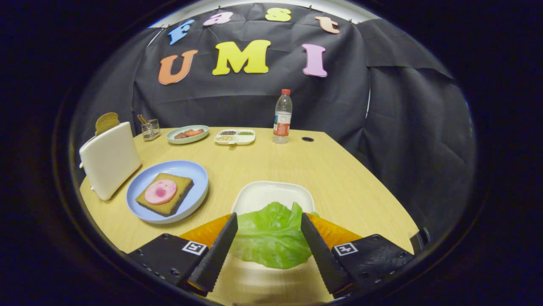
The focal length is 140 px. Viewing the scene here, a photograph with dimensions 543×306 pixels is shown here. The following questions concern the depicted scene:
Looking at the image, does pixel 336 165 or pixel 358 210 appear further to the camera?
pixel 336 165

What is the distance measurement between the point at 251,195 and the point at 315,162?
243 mm

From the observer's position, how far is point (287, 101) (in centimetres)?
47.2

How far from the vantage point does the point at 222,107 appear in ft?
2.48

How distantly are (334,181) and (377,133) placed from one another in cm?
67.1

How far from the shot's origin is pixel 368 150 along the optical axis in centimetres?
77.0

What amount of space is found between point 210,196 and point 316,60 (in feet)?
3.23

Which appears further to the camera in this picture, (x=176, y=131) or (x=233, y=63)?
(x=233, y=63)

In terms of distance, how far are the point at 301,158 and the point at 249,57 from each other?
77.9 cm

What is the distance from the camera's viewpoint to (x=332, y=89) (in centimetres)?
74.8

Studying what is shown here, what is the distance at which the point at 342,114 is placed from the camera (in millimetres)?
818

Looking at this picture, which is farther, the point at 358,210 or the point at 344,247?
the point at 358,210

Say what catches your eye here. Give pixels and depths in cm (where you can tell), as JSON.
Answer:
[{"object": "white tray", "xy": [271, 193], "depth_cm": 26.5}, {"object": "leafy greens", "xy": [271, 238]}]

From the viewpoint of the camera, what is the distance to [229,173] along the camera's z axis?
32.8cm

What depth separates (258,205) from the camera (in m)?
0.23

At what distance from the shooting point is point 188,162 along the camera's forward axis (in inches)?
11.72

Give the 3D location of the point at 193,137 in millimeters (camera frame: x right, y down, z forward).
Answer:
(-329, -88, 473)

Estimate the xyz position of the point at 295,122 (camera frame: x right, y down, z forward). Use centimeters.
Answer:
(13.2, -25.6, 87.0)
